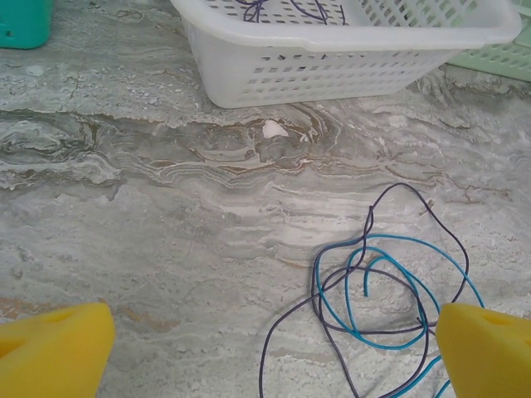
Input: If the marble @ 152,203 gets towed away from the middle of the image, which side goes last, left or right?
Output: Right
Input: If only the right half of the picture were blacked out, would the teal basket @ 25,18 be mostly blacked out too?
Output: No
